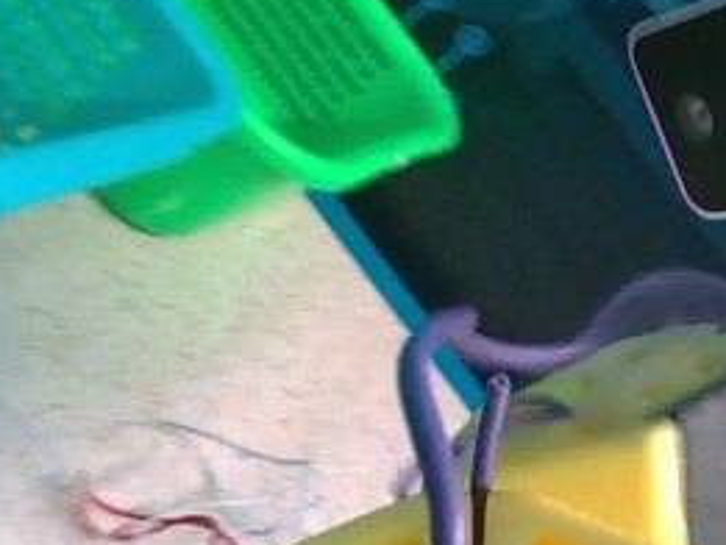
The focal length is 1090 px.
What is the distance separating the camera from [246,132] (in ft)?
1.41

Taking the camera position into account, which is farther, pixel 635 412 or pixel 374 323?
pixel 374 323

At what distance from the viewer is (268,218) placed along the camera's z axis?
0.61 meters

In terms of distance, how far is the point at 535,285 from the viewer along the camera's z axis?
0.68 meters

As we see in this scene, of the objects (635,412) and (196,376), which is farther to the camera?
(196,376)

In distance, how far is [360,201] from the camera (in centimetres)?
71.5

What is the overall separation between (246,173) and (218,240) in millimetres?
96

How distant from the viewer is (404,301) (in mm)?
691

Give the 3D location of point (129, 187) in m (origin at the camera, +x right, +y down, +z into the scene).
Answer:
(-0.102, -0.038, 0.488)

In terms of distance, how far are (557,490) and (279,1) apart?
559 mm

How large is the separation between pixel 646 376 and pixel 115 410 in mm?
291

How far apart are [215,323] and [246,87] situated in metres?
0.21

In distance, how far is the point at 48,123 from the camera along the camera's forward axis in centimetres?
43.0

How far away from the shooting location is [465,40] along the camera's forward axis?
664 millimetres

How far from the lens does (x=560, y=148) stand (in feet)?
2.15

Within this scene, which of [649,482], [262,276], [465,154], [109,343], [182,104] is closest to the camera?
[649,482]

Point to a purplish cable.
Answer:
(421,404)

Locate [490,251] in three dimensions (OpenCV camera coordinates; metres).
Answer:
(0.082, -0.014, 0.689)
